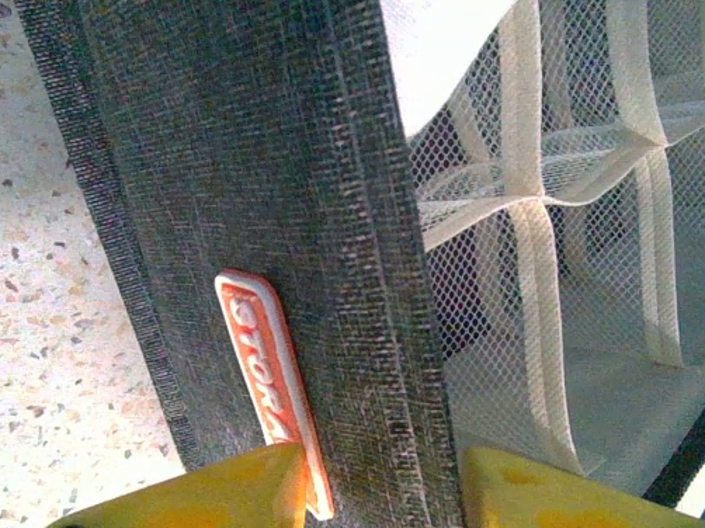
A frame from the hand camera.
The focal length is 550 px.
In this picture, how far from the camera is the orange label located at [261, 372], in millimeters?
97 mm
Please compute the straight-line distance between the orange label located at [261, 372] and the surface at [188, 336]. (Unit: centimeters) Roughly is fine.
3 cm
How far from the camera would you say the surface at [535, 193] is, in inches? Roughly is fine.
5 in
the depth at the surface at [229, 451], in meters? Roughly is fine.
0.13 m
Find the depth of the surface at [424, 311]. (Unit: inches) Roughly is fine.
3 in
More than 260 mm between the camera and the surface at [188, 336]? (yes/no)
No
